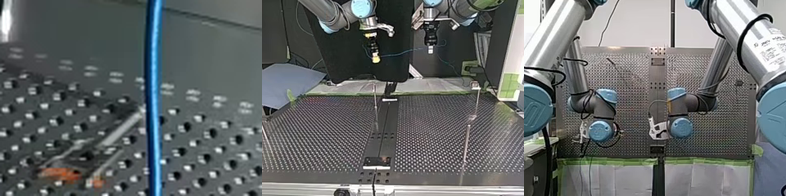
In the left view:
Depth to the spot at (x=96, y=174), please. -> 12.1 in
More than 10 in between the camera and the spot at (x=161, y=50)? Yes or no? -> yes
Could you estimate how far the spot at (x=60, y=166) is from the camera? -> 12.4 in
Could you estimate how far the spot at (x=119, y=16) is from the camera? -> 17.7 in
What is the depth value of the spot at (x=84, y=120)? -> 18.6 in
is the spot at (x=233, y=2) closer than 30 in to the camera
Yes or no? -> yes
